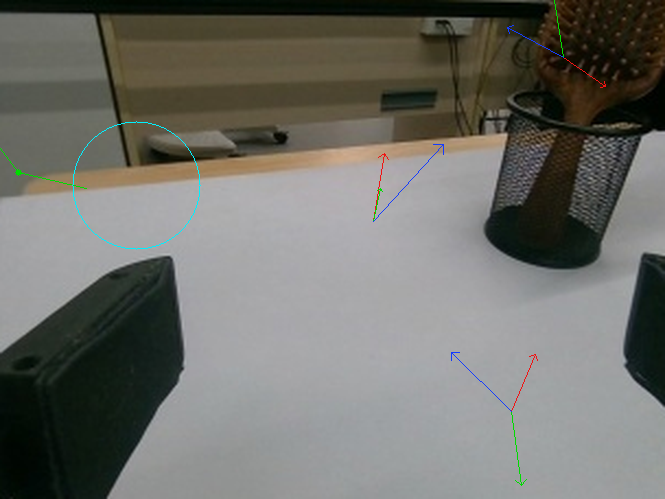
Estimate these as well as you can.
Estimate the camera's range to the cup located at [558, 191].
0.292 m
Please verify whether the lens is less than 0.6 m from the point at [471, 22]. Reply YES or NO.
NO
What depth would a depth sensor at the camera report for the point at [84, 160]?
1.327 m
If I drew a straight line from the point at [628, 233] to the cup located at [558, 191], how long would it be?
0.115 m
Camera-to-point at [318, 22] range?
1.382 m
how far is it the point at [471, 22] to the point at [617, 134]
1.458 m
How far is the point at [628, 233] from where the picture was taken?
0.360 m
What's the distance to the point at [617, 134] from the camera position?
0.264 m
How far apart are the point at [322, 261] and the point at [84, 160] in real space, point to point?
1.241 m
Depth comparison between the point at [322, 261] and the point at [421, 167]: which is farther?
the point at [421, 167]
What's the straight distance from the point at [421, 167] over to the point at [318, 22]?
1.098 m
